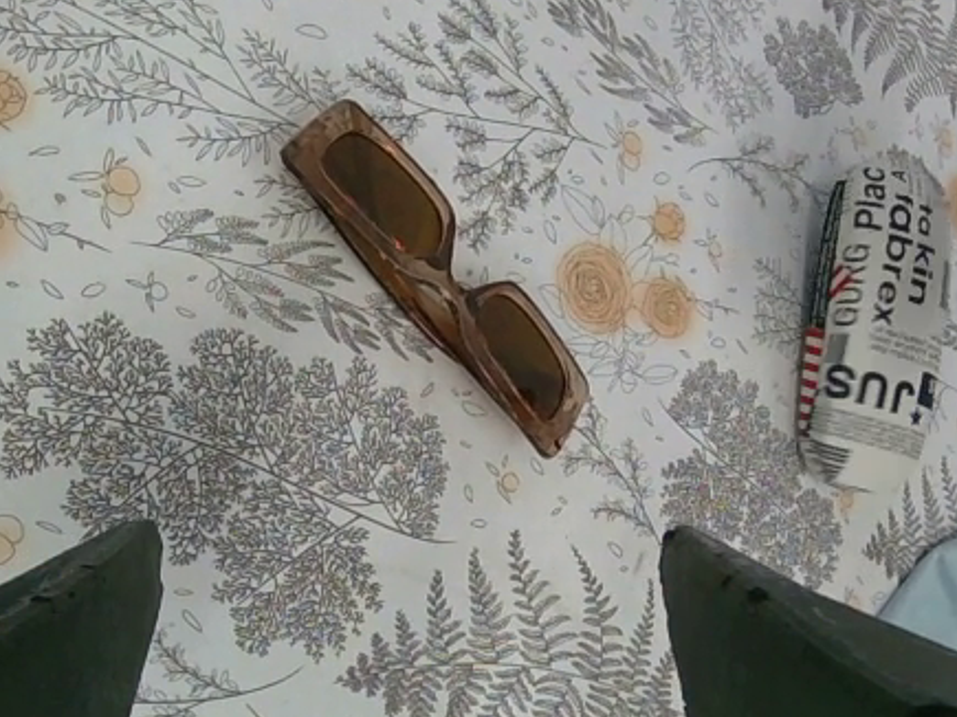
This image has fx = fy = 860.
left/right distance from the fingertips to the pale blue cloth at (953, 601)
It comes to 28.7cm to the right.
How far forward must the end effector still travel before its fingertips draw level with the pale blue cloth?
Something like 14.4cm.
